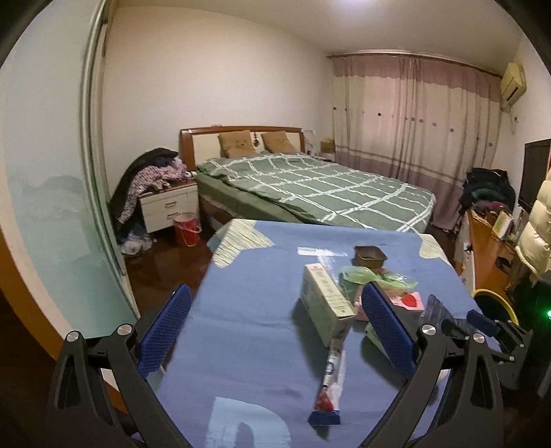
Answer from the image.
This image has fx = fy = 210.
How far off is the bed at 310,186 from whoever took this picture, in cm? roughly 172.1 centimeters
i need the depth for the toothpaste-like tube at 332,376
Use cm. roughly 20.7 centimeters
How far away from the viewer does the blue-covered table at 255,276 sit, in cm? roughly 42.2 centimeters
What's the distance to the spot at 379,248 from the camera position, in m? roughly 0.474 meters
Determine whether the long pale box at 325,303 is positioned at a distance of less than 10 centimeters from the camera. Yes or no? no
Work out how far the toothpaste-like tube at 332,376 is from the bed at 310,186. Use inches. roughly 63.7 inches
